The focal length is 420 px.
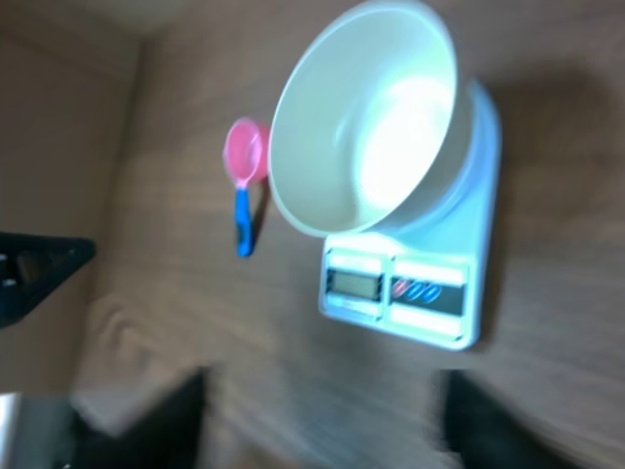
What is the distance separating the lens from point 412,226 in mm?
314

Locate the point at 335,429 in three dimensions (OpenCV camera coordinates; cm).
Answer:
(2.1, 17.9, 38.7)

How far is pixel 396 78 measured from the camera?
0.331 metres

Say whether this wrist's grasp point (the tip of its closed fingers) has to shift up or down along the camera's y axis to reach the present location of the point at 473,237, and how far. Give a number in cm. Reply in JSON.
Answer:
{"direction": "up", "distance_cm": 3.2}

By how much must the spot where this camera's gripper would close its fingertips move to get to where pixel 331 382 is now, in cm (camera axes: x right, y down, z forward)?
(1.4, 10.5, 30.4)

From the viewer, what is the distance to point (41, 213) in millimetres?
852

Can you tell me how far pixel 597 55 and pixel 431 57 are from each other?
11.1 centimetres

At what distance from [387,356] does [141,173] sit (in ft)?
2.121

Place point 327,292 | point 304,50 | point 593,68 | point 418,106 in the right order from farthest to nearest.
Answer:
point 304,50, point 327,292, point 418,106, point 593,68

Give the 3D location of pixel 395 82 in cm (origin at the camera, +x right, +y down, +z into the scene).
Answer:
(6.6, -12.1, 33.3)

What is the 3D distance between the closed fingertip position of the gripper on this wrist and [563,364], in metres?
0.234

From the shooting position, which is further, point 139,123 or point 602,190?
point 139,123

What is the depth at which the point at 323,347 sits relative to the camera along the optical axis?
1.354 ft

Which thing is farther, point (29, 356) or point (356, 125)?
point (29, 356)

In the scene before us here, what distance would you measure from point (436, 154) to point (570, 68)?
0.464 feet

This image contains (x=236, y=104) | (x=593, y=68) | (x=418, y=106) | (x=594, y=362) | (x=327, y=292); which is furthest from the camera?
(x=236, y=104)

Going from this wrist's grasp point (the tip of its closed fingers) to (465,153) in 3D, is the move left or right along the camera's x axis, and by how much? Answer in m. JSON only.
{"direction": "right", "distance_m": 0.098}

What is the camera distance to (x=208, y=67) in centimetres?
69.0

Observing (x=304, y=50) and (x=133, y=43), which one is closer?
(x=304, y=50)

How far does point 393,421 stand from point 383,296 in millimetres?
103

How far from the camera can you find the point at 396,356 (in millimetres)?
352

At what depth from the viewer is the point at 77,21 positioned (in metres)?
0.870

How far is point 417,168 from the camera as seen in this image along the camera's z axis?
0.331 m

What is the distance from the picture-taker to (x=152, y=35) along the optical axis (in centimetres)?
90.7

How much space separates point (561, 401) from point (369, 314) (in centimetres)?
15.3

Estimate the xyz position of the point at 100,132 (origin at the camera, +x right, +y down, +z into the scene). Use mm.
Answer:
(-449, -218, 915)
